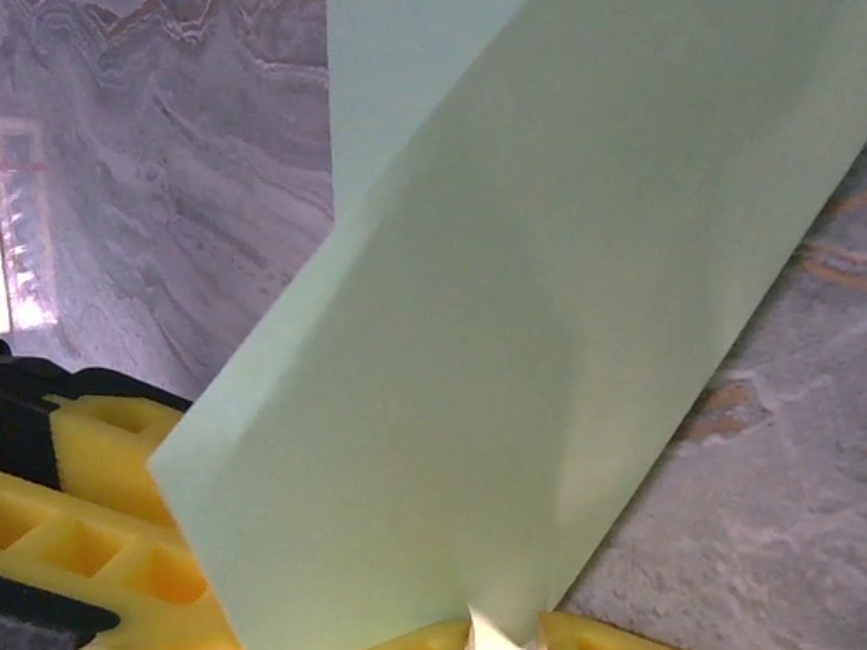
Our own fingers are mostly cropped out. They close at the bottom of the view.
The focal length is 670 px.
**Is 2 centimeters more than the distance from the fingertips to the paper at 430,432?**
no

